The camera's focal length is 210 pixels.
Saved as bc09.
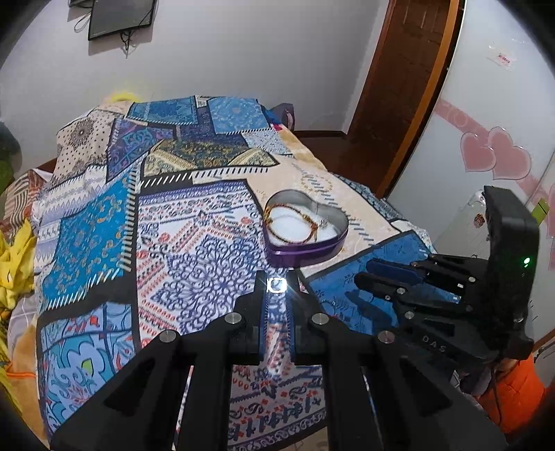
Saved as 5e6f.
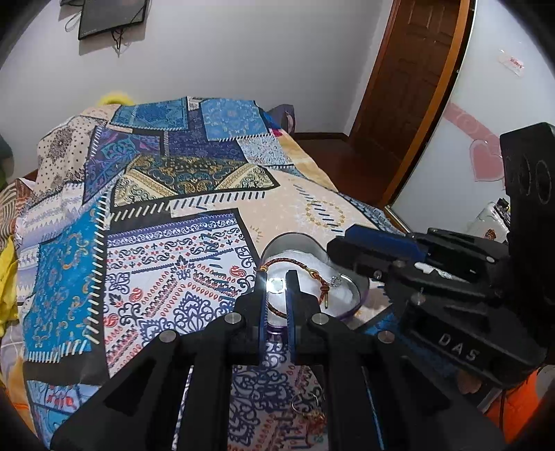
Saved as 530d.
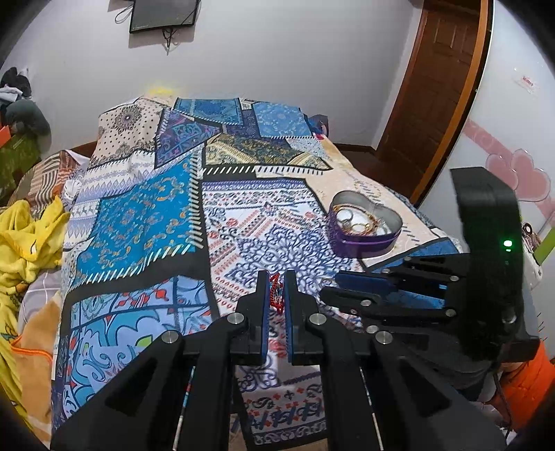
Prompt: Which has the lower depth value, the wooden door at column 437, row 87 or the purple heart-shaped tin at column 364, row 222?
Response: purple heart-shaped tin

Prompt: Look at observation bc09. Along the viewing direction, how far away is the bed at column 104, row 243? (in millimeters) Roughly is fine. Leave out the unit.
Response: 193

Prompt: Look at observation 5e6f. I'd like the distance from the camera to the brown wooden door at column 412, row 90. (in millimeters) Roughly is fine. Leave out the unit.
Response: 1237

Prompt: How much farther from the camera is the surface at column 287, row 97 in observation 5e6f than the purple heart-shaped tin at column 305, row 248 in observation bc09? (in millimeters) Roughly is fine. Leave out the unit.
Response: 1270

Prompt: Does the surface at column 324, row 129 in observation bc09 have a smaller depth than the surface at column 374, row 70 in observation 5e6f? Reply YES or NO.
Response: NO

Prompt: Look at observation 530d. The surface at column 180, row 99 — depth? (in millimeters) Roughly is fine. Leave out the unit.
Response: 643

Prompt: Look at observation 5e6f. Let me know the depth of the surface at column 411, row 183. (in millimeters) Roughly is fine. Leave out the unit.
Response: 1039

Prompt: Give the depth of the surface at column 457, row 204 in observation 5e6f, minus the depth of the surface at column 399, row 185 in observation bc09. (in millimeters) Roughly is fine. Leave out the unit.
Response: -359

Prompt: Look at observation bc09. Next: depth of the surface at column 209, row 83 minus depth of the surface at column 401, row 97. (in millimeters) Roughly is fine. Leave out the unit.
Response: -235

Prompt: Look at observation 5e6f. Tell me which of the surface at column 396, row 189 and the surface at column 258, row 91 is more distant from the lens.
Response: surface at column 258, row 91

